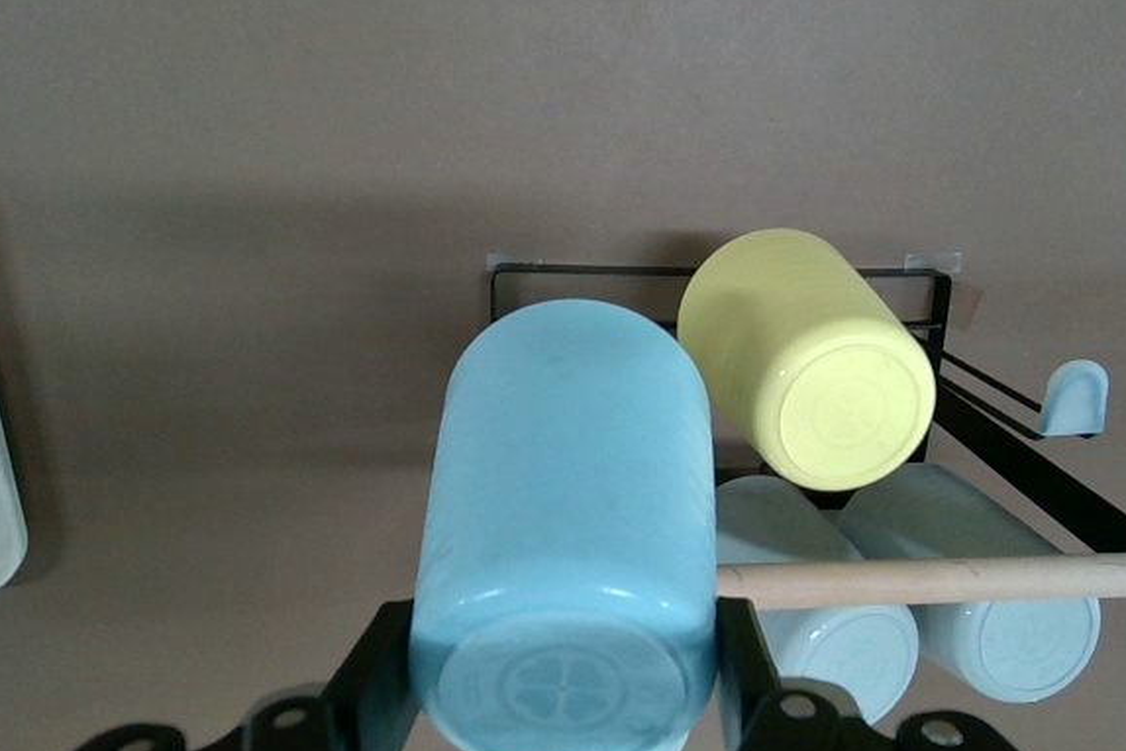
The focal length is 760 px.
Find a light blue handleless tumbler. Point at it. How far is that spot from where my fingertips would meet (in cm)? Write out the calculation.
Where the fingertips would meet: at (568, 633), depth ≈ 16.4 cm
Light blue handleless tumbler: at (563, 640), depth ≈ 12.9 cm
Ahead = object depth - fingertip depth = 12.9 - 16.4 = -3.5 cm
Right of the fingertips ≈ 0.1 cm
Down from the fingertips ≈ -1.2 cm
Total distance = √(ahead² + right² + down²) = √((-3.5)² + 0.1² + (-1.2)²) = 3.7 cm
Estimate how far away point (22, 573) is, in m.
0.386
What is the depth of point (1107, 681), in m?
0.491
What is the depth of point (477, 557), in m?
0.133
